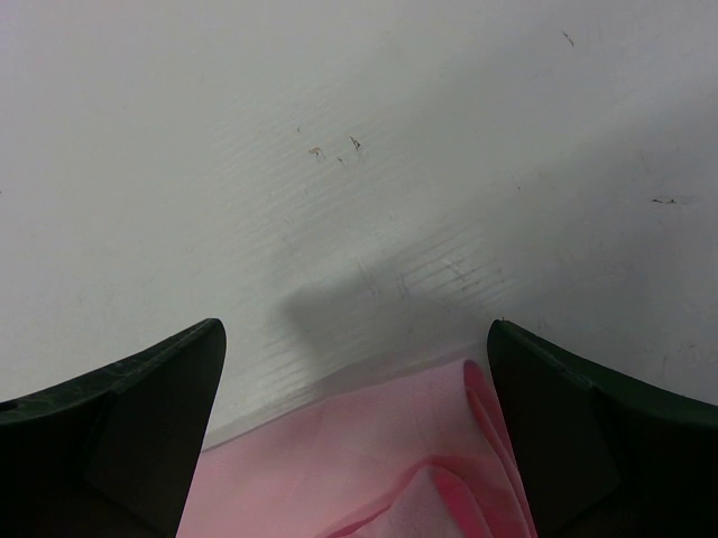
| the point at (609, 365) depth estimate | 138mm |
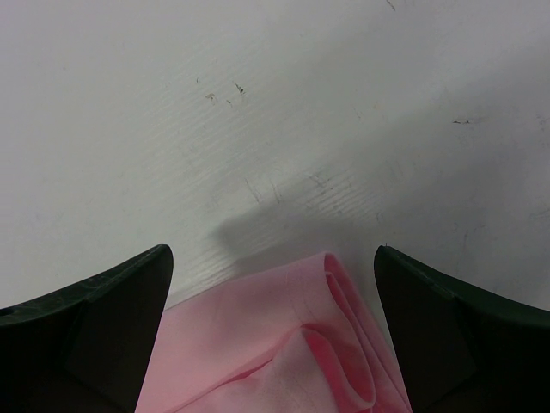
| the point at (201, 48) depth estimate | 173mm |
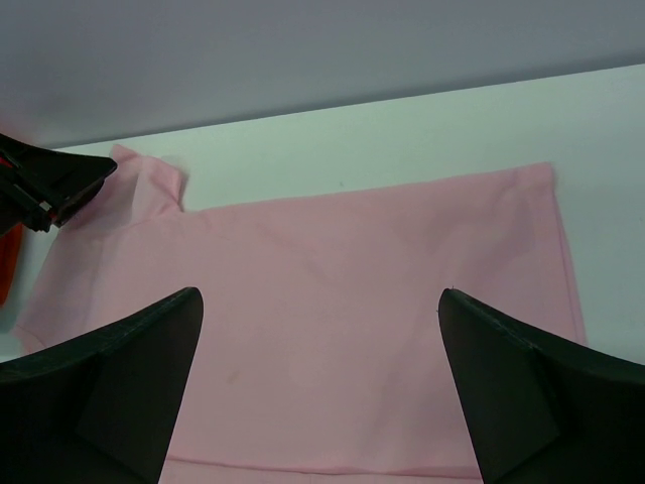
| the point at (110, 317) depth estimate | 431mm |
